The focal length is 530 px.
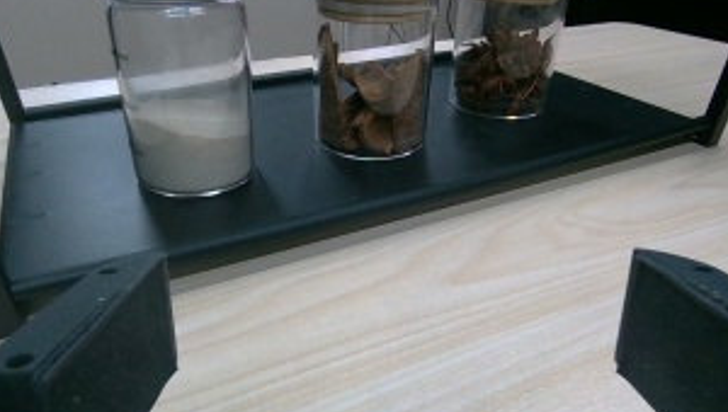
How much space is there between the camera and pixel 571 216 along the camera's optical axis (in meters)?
0.258

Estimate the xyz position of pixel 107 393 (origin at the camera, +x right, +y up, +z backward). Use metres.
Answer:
(-0.037, -0.027, -0.073)

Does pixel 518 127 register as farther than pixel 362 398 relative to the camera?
Yes

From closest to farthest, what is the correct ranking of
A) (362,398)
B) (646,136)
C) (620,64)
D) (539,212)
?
(362,398) < (539,212) < (646,136) < (620,64)

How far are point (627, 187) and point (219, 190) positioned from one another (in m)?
0.213

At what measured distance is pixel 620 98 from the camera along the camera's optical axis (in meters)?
0.385

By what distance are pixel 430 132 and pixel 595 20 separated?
133.8cm

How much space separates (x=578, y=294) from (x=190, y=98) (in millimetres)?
178

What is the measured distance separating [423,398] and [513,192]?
5.81 inches

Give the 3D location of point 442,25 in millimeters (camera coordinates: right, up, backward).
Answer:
(271, 620, -1852)

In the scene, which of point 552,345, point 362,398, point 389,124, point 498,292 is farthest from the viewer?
point 389,124

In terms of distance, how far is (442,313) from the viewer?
195 millimetres

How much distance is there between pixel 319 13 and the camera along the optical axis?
265 millimetres

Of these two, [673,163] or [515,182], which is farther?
[673,163]

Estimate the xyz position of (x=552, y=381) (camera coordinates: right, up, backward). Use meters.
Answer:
(0.061, -0.057, -0.168)

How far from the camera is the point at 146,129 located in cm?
23.0

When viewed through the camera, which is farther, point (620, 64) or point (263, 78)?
point (620, 64)

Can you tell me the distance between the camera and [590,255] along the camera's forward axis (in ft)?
0.755

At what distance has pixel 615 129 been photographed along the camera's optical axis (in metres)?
0.332

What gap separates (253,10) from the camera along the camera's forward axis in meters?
1.582

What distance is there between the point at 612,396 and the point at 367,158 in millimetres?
170

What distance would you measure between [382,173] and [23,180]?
0.587ft

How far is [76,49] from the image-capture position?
4.676ft
